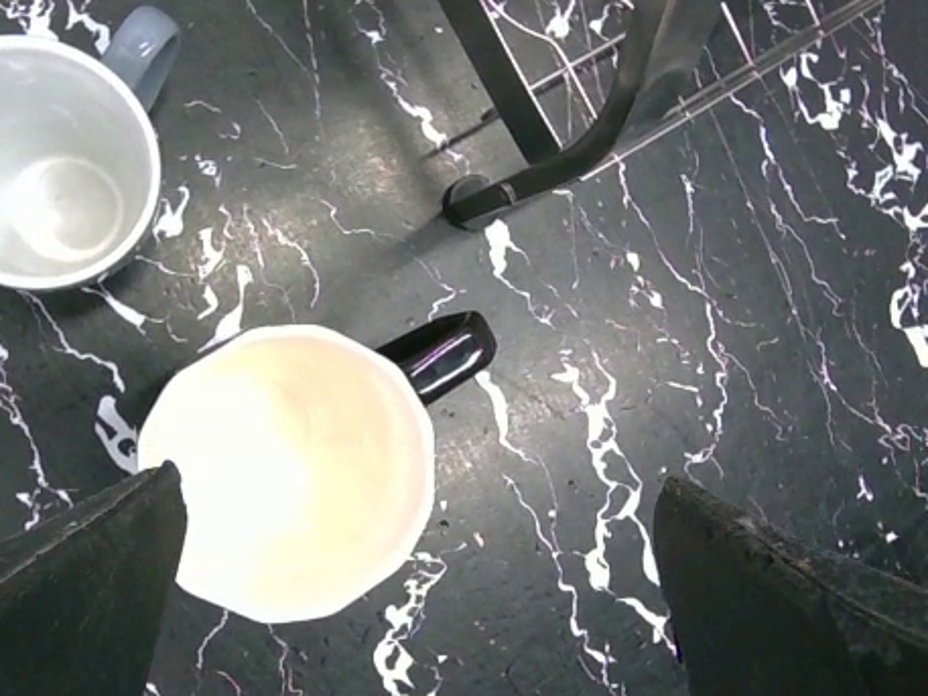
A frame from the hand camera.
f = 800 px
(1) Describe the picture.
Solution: Two mugs, one with a black handle and one with a grey-blue handle, sit on a dark veined surface near part of a wire rack, with two dark gripper fingers at the bottom edge.
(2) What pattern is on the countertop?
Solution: It has a marble-like pattern of jagged white veins on a dark background.
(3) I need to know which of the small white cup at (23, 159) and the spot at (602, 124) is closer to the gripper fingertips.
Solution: The spot at (602, 124).
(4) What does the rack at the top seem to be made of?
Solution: It seems to be made of metal, with thin wires and a dark frame.
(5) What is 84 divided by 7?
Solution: It's 12.
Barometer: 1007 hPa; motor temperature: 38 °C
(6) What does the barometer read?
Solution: The barometer reads 1007 hPa.
